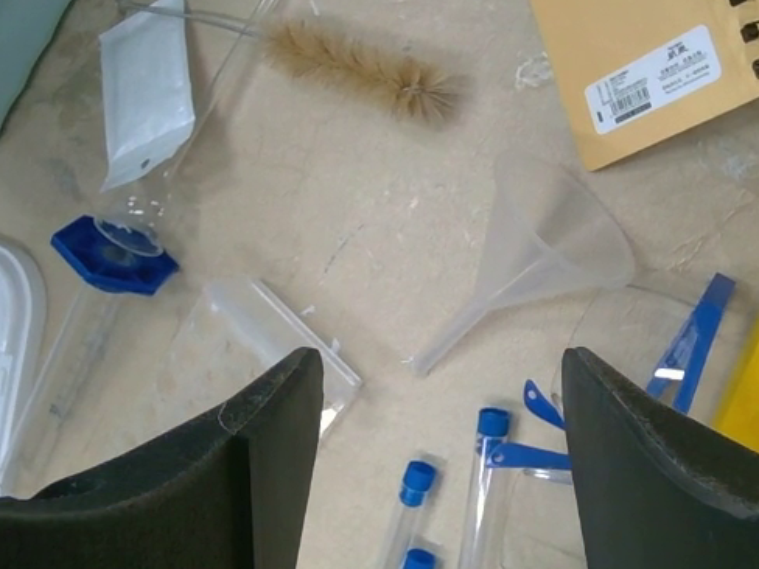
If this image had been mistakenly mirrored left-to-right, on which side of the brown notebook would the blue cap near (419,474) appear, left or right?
Right.

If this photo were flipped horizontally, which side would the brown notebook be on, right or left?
Left.

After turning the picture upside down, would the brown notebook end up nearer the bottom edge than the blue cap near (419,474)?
Yes.

